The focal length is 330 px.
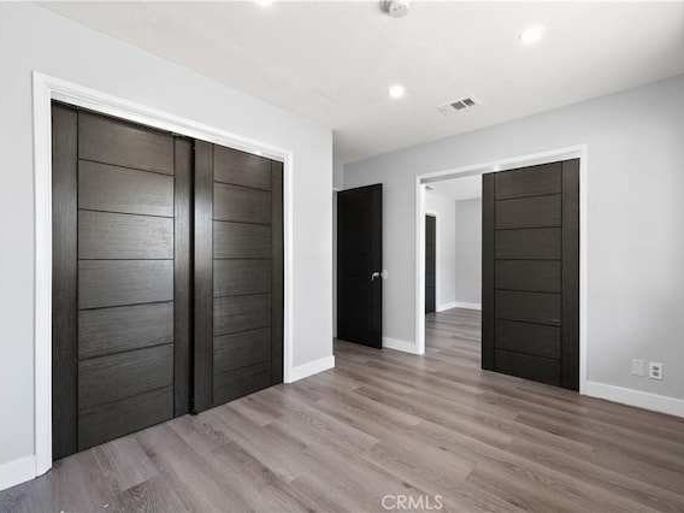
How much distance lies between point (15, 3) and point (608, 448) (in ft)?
14.0

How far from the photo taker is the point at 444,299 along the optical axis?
293 inches

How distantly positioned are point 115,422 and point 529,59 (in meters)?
3.72

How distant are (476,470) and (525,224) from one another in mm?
2285

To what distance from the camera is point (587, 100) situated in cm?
281

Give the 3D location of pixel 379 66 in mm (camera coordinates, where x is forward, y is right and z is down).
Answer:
(2396, 282, -1387)

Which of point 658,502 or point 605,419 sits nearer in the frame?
point 658,502

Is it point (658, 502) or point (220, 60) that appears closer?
point (658, 502)

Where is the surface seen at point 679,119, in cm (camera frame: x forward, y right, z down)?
(239, 259, -105)

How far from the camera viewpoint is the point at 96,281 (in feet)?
7.08

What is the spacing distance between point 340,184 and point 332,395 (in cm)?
315

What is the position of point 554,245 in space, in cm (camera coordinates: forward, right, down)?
(298, 199, -11)

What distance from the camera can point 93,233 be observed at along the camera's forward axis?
2144 mm

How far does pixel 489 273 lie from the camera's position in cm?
344

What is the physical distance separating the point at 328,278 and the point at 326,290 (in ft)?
0.43

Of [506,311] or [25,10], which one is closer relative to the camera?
[25,10]

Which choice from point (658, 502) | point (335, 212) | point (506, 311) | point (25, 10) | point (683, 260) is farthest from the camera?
point (335, 212)

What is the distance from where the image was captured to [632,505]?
1.53 meters

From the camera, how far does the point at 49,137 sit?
1.95 m

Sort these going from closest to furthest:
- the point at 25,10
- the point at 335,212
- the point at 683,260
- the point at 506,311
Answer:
the point at 25,10 < the point at 683,260 < the point at 506,311 < the point at 335,212

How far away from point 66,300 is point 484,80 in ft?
10.7

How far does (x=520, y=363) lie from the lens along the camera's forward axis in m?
3.21

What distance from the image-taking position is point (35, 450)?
1.89 m
